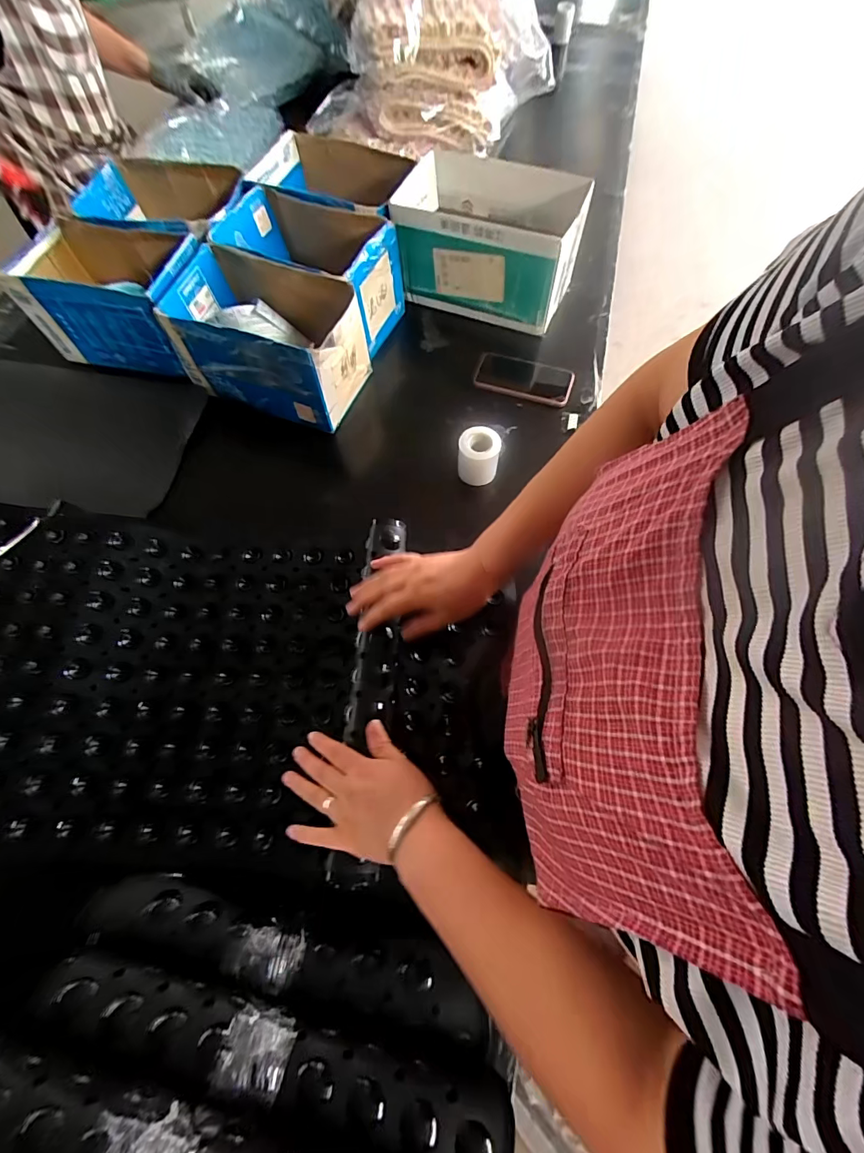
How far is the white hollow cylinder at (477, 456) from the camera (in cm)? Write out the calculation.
Edges: (479, 426), (479, 487)
Actual size ≈ 9.4 cm
Apparent size = 487 - 426 = 61 px
Focal length ≈ 440 px
Distance from the camera = focal length * actual size / apparent size = 440 * 9.4 / 61 = 67.8 cm
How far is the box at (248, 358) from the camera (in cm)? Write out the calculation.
Edges: (156, 306), (372, 371)
Actual size ≈ 37.2 cm
Apparent size = sqrt((372 - 156)^2 + (371 - 306)^2) = 226 px
Distance from the camera = focal length * actual size / apparent size = 440 * 37.2 / 226 = 72.4 cm
